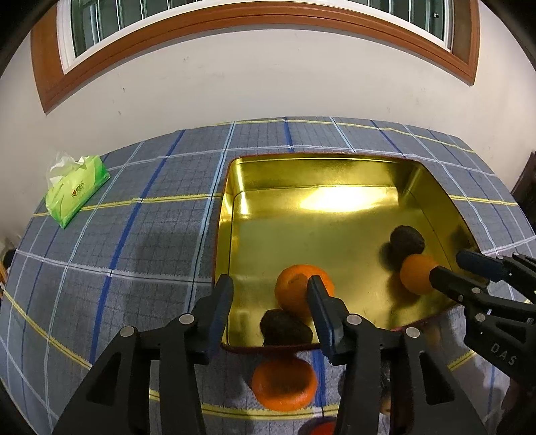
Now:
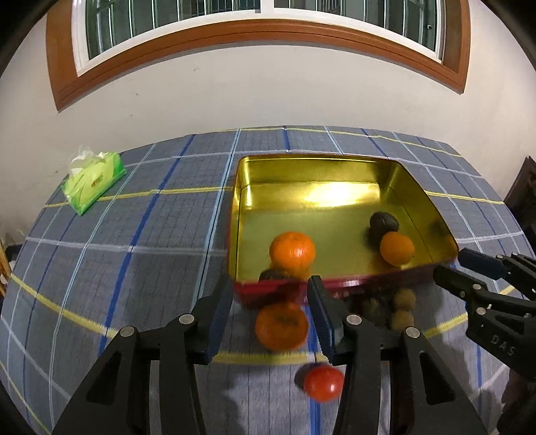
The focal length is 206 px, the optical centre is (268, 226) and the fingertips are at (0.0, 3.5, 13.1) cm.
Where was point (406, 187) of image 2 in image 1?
[429, 191]
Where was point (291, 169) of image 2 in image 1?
[294, 171]
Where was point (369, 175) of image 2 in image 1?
[386, 177]
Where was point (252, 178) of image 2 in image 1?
[247, 183]
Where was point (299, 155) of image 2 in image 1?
[303, 154]
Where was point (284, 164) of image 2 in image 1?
[285, 165]
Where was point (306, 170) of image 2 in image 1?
[311, 172]
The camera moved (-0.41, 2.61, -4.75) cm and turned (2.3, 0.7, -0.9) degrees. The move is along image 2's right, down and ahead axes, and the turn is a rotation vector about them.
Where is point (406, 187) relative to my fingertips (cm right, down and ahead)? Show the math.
In image 1: (429, 191)
Lens distortion: too large to triangulate
Depth ~ 24.4 cm
Right of the camera ~ 19.8 cm
Down from the camera ~ -5.6 cm
Offset = (right, down, depth) - fingertips = (19.8, -5.6, 24.4) - (0.0, 3.5, 13.1) = (19.8, -9.1, 11.3) cm
Between the fingers? no
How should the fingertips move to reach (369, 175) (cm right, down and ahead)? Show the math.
In image 1: (386, 177)
Lens distortion: too large to triangulate
Depth ~ 28.0 cm
Right of the camera ~ 15.3 cm
Down from the camera ~ -7.8 cm
Offset = (right, down, depth) - fingertips = (15.3, -7.8, 28.0) - (0.0, 3.5, 13.1) = (15.3, -11.3, 14.9) cm
Between the fingers? no
